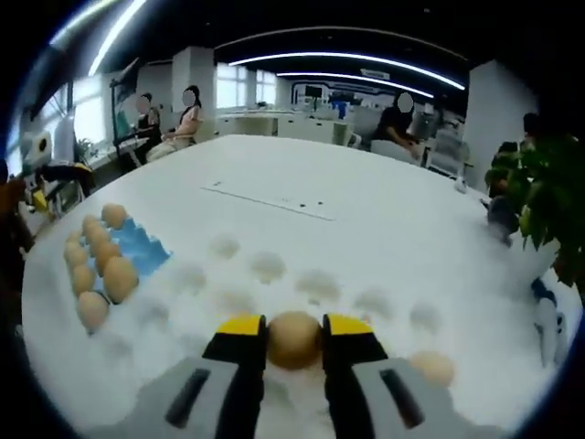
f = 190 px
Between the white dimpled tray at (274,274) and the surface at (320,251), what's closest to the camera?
the white dimpled tray at (274,274)
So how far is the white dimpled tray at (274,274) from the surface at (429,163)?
250.4cm
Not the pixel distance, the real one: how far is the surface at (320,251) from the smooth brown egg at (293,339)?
15.0cm
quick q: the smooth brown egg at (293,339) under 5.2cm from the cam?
no
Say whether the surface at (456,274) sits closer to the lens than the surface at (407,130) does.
yes
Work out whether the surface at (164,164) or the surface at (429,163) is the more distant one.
the surface at (429,163)
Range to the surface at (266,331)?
10.0cm
